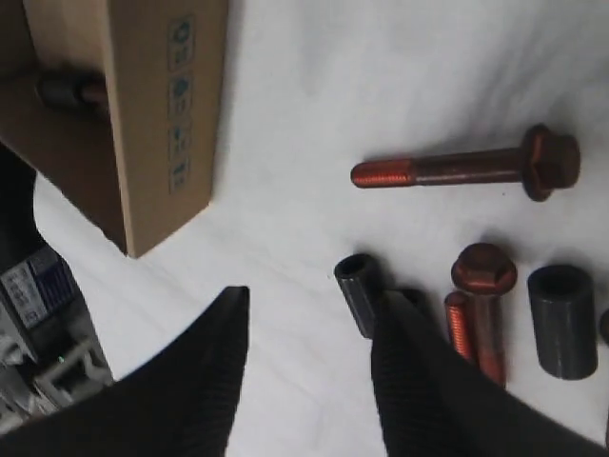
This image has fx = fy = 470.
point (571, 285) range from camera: 5 in
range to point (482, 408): 3 in
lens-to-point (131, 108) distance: 6 in
